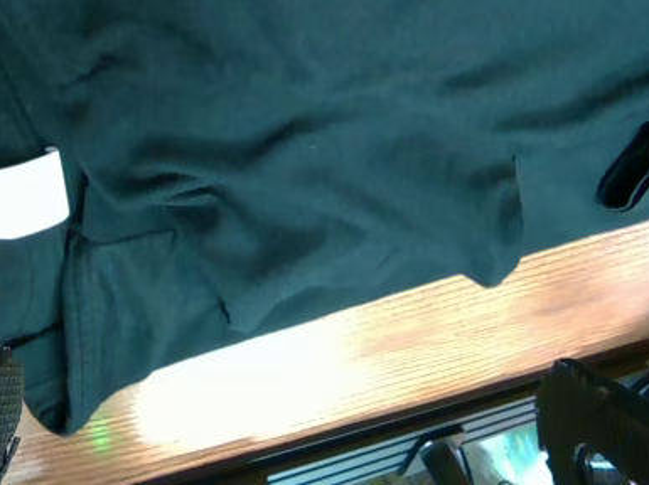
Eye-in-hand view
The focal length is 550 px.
Is the small white printed tag down or up from the black fabric @ (339, 71), going by the image? Down.
Tell me if the fingertips are on the left or right side of the small white printed tag as seen in the image. Right.
To bring the black fabric @ (339, 71) to the small white printed tag, should the robot move it toward the left or the right side of the image? Left.
